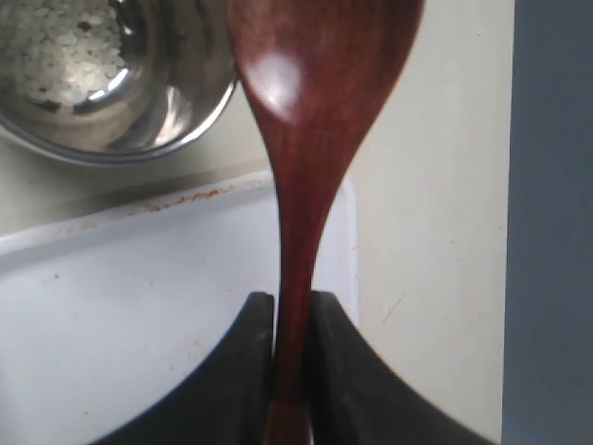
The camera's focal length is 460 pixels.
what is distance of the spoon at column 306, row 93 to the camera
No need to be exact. ~3 in
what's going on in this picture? a gripper is holding a reddish-brown spoon over a white tray, with a shiny metal bowl holding some whitish bits beside it on a cream surface.
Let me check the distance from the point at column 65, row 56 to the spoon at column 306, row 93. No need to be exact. ~5 in
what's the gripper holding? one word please spoon
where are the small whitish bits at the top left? in the metal bowl
